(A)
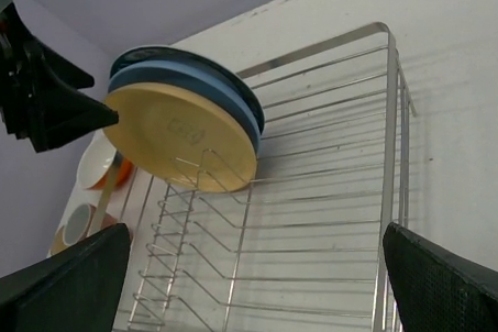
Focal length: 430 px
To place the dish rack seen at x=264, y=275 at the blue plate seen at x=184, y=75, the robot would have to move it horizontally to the left in the image.
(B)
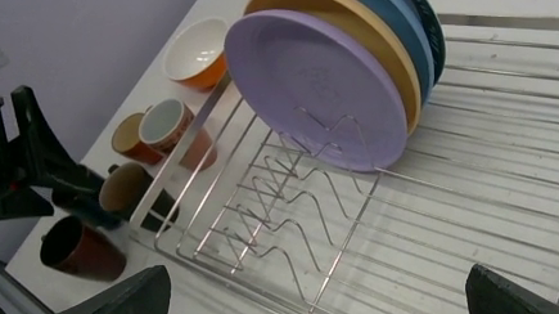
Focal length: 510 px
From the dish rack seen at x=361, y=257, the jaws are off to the left as seen in the photo.
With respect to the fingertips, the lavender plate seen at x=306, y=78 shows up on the left side of the frame.
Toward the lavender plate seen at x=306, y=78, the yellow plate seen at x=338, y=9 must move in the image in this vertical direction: down.
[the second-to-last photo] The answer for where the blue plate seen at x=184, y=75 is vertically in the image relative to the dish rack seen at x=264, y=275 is up.
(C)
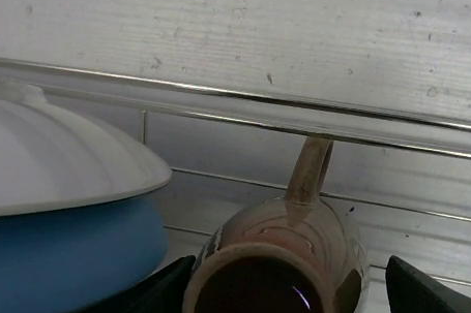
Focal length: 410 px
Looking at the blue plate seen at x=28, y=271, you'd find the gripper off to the right in this shot.
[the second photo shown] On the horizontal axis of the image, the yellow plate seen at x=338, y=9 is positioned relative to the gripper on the right.
